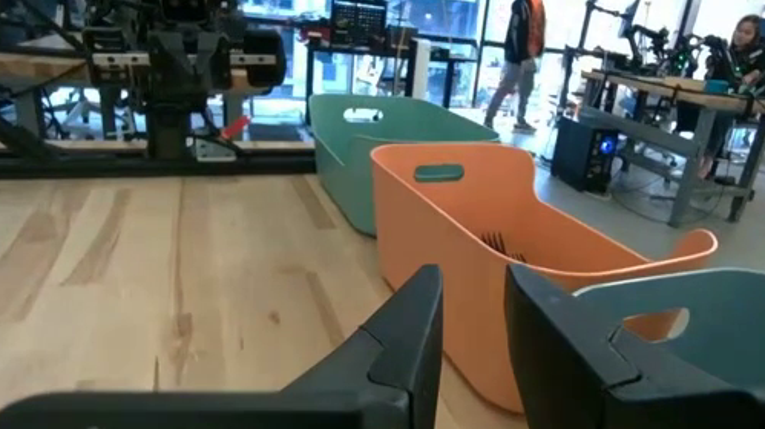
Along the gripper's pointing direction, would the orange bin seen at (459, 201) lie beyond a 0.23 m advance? yep
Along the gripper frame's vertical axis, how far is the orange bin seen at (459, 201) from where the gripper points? down: 0.125 m
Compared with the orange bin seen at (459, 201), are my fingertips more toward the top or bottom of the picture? bottom
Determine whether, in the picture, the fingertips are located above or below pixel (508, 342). above
